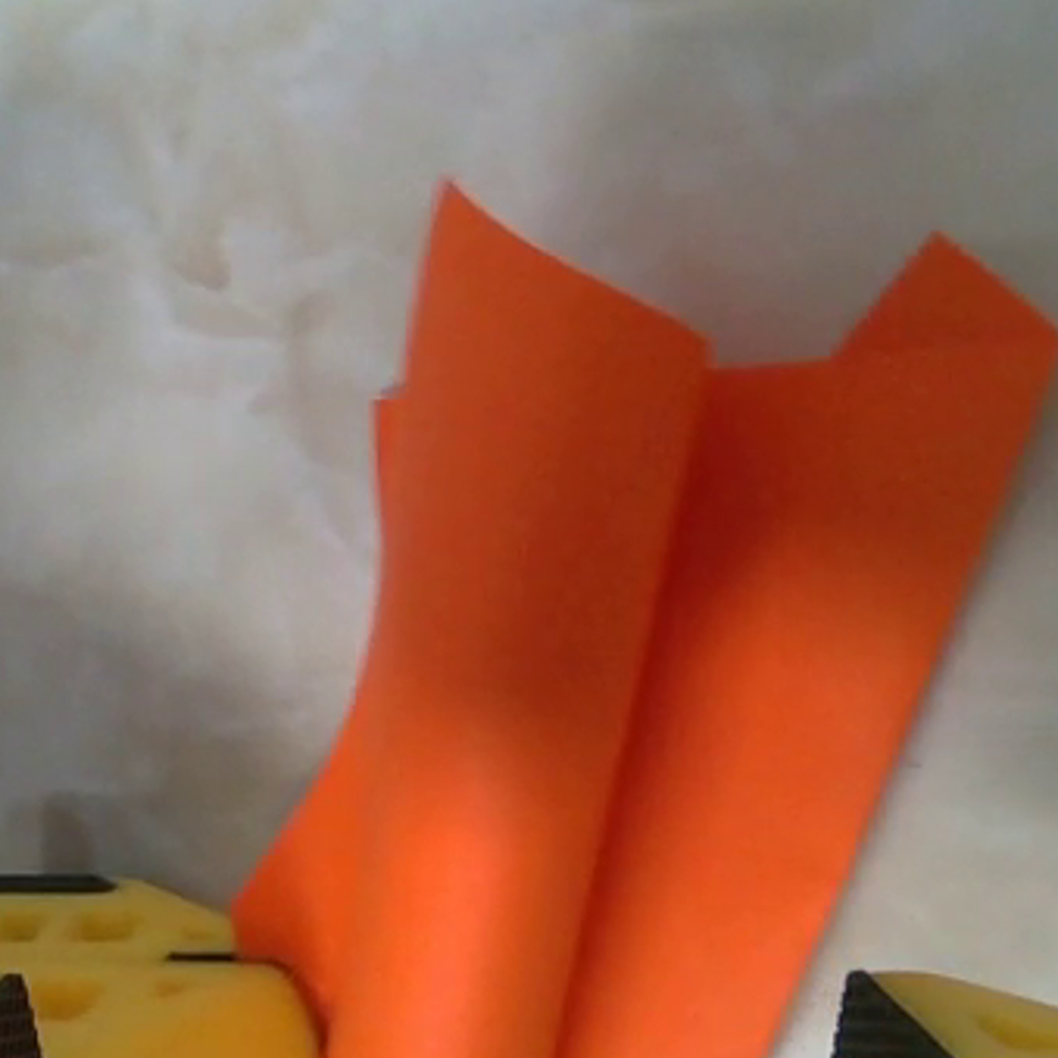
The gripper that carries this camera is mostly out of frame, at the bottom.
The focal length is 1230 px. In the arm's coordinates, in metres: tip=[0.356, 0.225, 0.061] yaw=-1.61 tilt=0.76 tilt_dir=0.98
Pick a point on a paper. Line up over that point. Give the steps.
Paper: at (681, 681)
Where the gripper would land: (705, 881)
Offset right in the image ~ -0.002 m
Offset up in the image ~ 0.021 m
Image right, in the arm's axes = (cos(yaw), sin(yaw)) = (cos(-1.61), sin(-1.61)) = (-0.039, -0.999)
Image up, in the arm's axes = (-sin(yaw), cos(yaw)) = (0.999, -0.039)
Move = offset right * image right + offset up * image up = -0.002 * (-0.039, -0.999) + 0.021 * (0.999, -0.039) = (0.021, 0.001) m
Target = tip + move = (0.356, 0.225) + (0.021, 0.001) = (0.377, 0.226) m
Distance to move = sqrt(0.021**2 + 0.001**2) = 0.021 m
Already lined up (within 0.02 m)? 0.021 >= 0.02, so no
